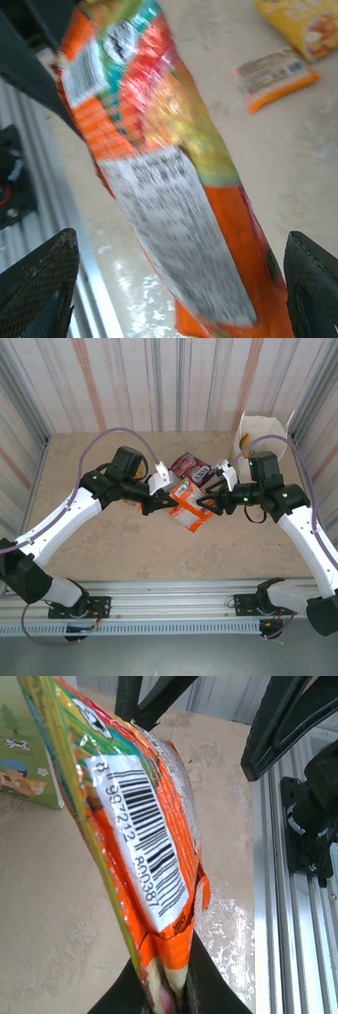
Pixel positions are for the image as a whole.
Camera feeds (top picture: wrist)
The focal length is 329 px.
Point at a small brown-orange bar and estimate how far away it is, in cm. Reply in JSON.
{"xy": [277, 76], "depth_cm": 44.4}
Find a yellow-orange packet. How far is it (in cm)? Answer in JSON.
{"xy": [323, 9], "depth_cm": 47.1}
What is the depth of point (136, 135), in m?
0.094
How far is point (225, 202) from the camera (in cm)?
9.0
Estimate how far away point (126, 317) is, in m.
0.366
